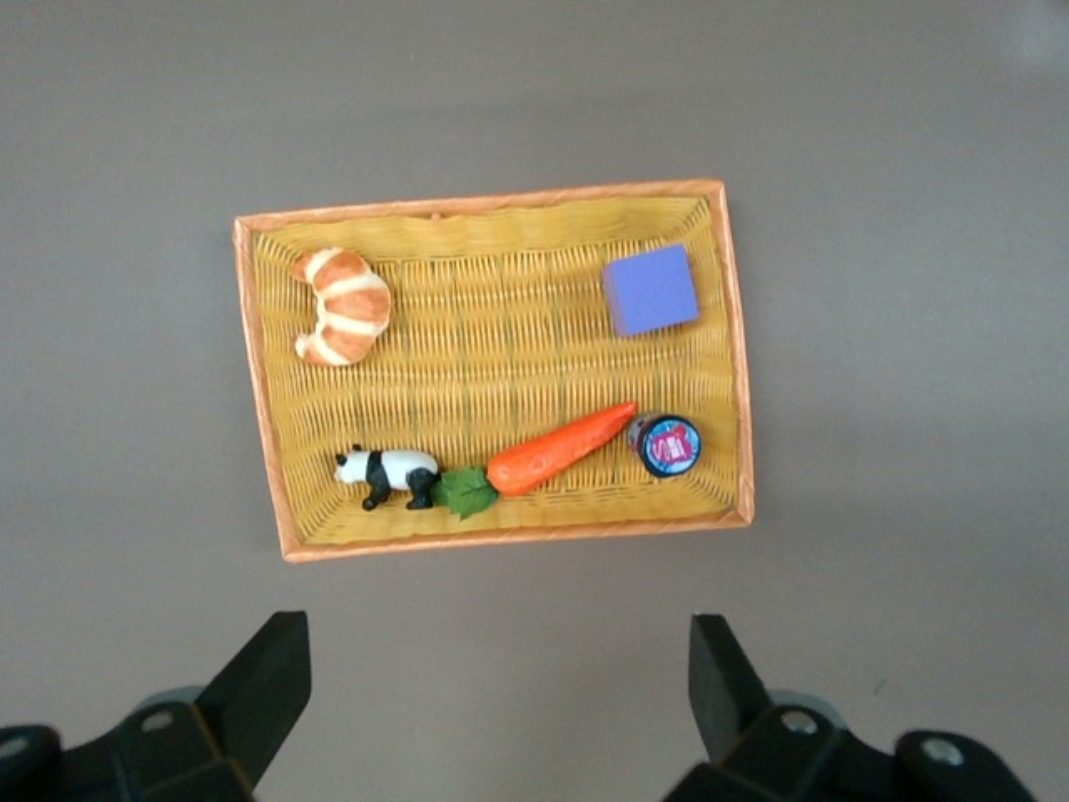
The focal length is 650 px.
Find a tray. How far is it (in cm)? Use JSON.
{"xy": [269, 401], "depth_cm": 53.1}
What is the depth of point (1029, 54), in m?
0.57
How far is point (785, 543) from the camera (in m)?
0.60
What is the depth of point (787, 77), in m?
0.57
